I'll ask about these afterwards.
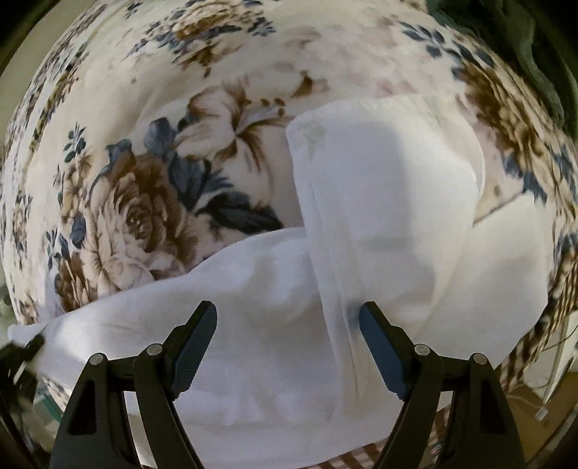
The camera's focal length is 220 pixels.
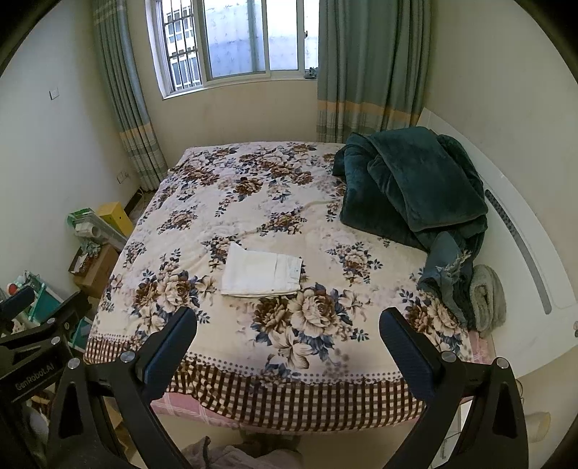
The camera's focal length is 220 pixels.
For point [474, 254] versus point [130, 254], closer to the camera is point [474, 254].
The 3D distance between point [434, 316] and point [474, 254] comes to 44.7 cm.
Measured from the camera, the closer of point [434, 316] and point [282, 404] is point [282, 404].
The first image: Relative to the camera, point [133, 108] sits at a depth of 21.7 cm.
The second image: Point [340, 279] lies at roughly 100.4 cm from the camera.
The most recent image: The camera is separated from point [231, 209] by 130.3 cm.
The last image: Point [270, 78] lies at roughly 163.4 cm from the camera.
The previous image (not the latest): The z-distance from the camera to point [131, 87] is 21.4 cm.
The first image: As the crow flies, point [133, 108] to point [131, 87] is 5.5 cm.
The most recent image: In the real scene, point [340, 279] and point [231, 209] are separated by 75.3 cm, point to point.
